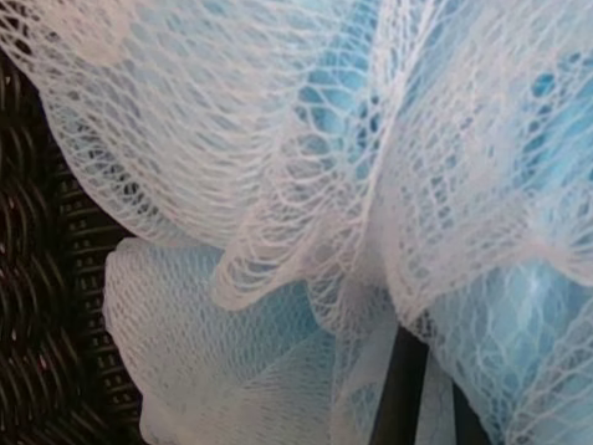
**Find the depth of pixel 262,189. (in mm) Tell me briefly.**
The distance from the camera to pixel 262,189 is 142 millimetres.

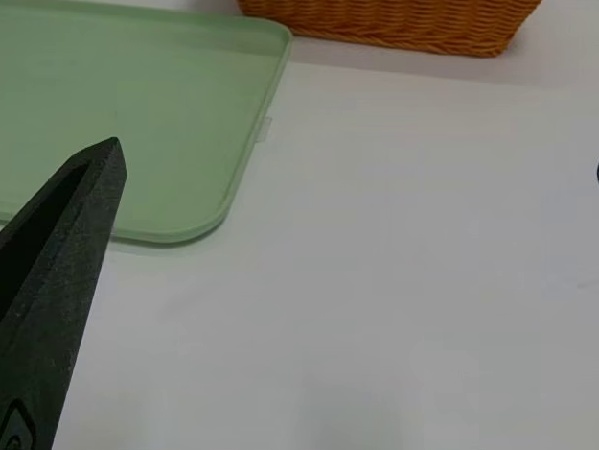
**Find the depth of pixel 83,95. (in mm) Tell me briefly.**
The distance from the camera to pixel 83,95 is 440 millimetres.

